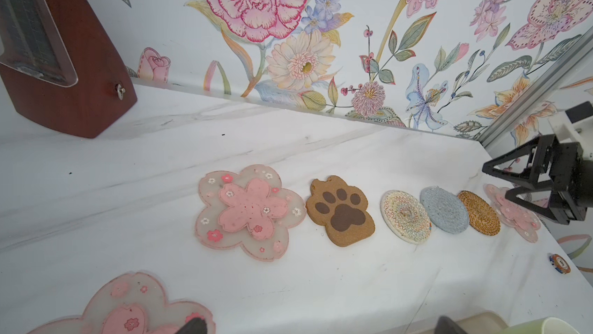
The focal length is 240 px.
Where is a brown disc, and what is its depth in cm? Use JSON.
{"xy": [486, 223], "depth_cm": 50.9}
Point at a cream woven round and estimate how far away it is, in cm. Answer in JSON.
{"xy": [404, 213], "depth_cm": 43.5}
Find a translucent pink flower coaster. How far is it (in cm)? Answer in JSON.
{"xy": [516, 216], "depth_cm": 57.1}
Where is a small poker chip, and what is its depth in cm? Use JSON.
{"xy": [558, 261], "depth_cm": 51.0}
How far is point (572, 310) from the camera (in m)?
0.452
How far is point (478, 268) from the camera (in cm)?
42.9
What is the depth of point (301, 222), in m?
0.354
